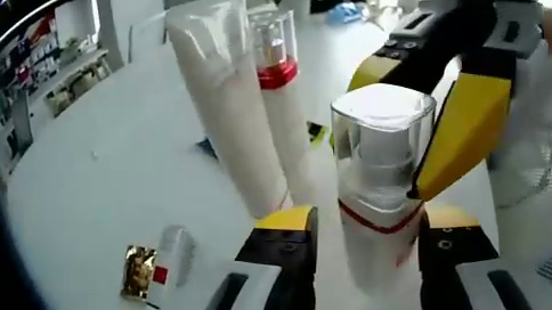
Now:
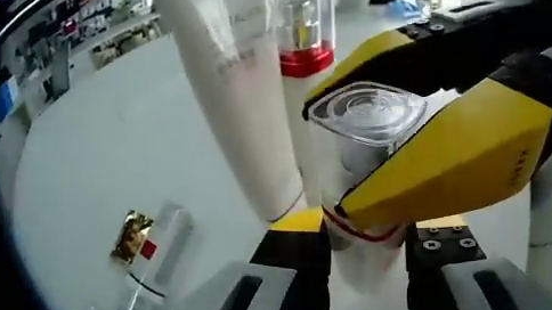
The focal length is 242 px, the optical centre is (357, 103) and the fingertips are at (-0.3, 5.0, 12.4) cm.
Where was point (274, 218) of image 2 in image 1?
[260, 216]
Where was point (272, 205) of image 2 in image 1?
[266, 204]
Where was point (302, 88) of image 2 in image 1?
[276, 97]
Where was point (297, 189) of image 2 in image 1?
[283, 189]
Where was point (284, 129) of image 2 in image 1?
[268, 134]
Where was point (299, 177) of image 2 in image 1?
[283, 177]
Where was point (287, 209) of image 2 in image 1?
[276, 208]
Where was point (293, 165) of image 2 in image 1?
[278, 167]
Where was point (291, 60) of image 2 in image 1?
[265, 75]
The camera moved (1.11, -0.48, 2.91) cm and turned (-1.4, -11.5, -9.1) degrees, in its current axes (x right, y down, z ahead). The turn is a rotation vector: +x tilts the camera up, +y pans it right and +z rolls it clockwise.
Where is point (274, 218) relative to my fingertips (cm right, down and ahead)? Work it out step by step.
Match in image 1: (260, 216)
Lens distortion: too large to triangulate
Estimated depth: about 14.3 cm
Right of the camera: about -5.6 cm
Down from the camera: about 7.7 cm
Offset = (right, down, depth) - fingertips = (-5.6, 7.7, 14.3) - (-0.3, 5.0, 12.4) = (-5.3, 2.7, 1.9) cm
Would the fingertips close on that exact spot? no
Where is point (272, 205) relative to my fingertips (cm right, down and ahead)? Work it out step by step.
Match in image 1: (266, 204)
Lens distortion: noticeable, but triangulation still works here
With the camera's turn undone = (266, 204) rotated by (1.4, 11.5, 9.1) degrees = (305, 181)
Parallax in x = 305 - 272 = 33 px
Pixels from centre = 305 - 357 = -52 px
Depth = (focal length * move right - pixels from centre * move ahead) / parallax = (242 * 1.11 - (-52) * 2.91) / 33 = (268.62 - (-151.32)) / 33 = 419.94 / 33 = 12.7 cm
Right of the camera: about -5.1 cm
Down from the camera: about 6.0 cm
Offset = (right, down, depth) - fingertips = (-5.1, 6.0, 12.7) - (-0.3, 5.0, 12.4) = (-4.8, 1.0, 0.3) cm
Would the fingertips close on that exact spot? maybe
